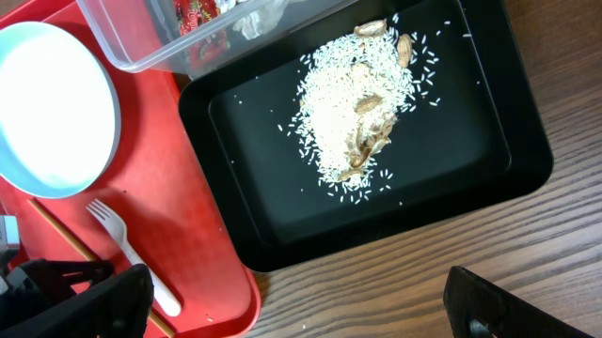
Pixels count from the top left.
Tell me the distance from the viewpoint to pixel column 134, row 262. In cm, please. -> Roughly 34.5 cm from the viewpoint.
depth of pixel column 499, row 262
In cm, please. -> Roughly 27.9 cm.
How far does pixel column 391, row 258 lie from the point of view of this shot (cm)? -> Roughly 29.7 cm.
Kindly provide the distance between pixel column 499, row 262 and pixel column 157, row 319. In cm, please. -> Around 37.0 cm, point to point.
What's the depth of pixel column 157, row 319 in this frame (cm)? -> Its depth is about 35.4 cm.
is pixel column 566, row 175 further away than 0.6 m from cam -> no
